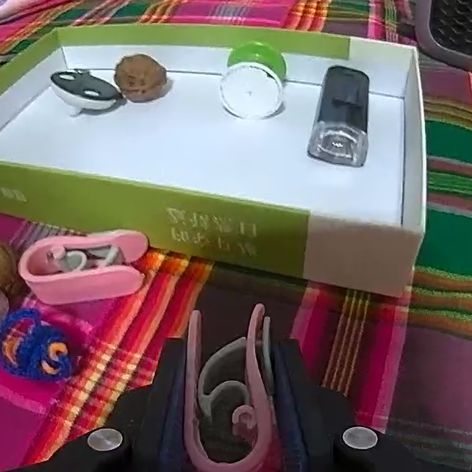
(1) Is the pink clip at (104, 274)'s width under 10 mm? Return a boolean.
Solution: False
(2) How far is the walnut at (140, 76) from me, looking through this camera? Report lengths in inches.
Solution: It's 9.6 in away.
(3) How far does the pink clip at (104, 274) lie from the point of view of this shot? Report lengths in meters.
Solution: It's roughly 0.158 m from the lens.
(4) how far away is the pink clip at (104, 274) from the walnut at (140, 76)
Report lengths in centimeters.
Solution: Best guess: 13.6 cm.
